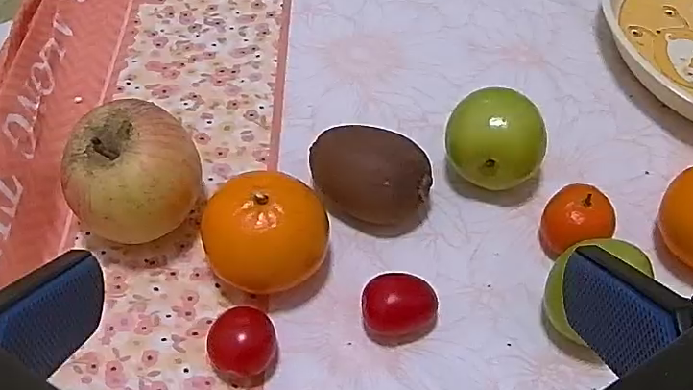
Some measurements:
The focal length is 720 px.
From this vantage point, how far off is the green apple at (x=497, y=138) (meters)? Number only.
0.361
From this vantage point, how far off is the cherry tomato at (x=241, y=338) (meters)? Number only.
0.307
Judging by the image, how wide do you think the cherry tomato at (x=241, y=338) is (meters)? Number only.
0.031
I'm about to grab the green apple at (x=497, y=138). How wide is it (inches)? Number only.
2.1
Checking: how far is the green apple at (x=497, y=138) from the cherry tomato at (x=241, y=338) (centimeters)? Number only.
16.1
